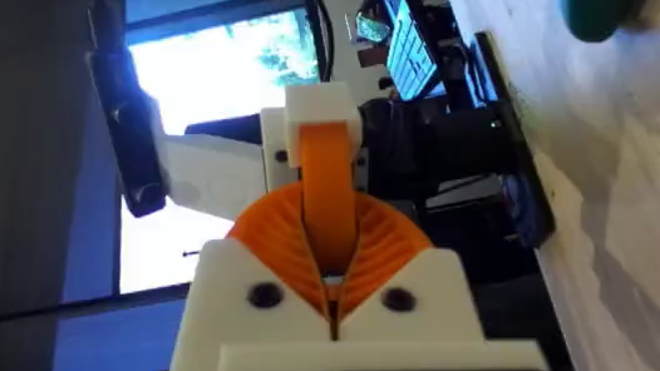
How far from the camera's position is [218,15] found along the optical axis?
2882 millimetres

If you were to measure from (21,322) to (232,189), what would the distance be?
2828 millimetres

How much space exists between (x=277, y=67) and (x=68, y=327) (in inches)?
74.64

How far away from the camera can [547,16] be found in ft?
0.966

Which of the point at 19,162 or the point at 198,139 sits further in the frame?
the point at 19,162

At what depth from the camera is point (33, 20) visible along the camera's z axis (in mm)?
2920

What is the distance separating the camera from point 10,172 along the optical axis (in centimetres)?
271.0

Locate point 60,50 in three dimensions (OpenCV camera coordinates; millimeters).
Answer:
(-1708, -857, 2859)

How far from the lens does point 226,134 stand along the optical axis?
1.157 feet

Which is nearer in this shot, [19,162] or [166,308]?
[166,308]

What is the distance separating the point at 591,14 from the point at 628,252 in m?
0.135

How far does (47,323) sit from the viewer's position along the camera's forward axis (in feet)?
8.203

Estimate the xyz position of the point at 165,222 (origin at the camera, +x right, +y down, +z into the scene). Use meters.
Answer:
(-0.926, 0.207, 2.577)

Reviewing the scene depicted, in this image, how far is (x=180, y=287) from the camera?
8.056 feet

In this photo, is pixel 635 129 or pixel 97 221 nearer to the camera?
pixel 635 129

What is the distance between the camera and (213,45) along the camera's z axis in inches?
114.33

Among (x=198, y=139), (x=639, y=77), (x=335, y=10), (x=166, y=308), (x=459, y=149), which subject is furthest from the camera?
(x=335, y=10)

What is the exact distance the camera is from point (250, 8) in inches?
113.13

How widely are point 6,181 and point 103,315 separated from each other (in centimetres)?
103.2

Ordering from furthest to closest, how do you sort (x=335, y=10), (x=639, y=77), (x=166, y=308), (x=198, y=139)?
(x=335, y=10) > (x=166, y=308) > (x=198, y=139) > (x=639, y=77)

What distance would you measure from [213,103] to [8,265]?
148.5cm

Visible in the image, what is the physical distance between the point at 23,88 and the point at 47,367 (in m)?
1.673

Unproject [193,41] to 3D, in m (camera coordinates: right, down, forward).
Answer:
(-0.878, -0.928, 2.917)
